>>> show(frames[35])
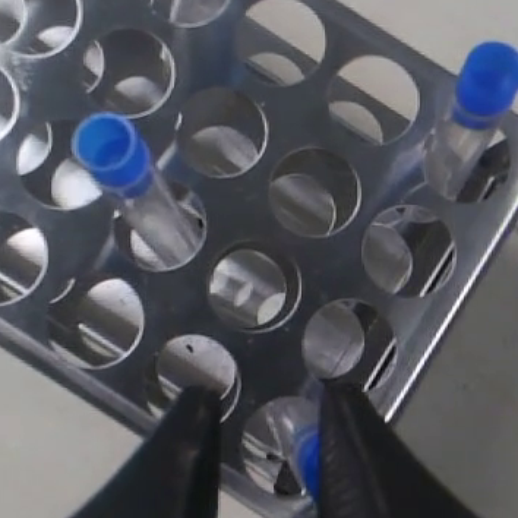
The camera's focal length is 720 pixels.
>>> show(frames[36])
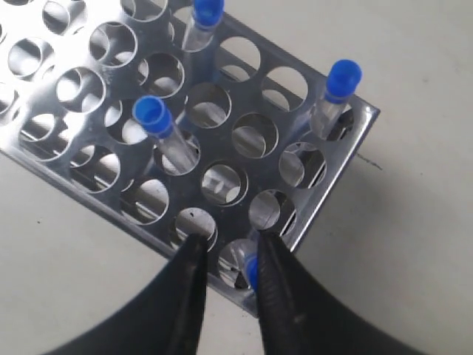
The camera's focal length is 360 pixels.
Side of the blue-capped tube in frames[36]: right.
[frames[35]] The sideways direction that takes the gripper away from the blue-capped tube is left.
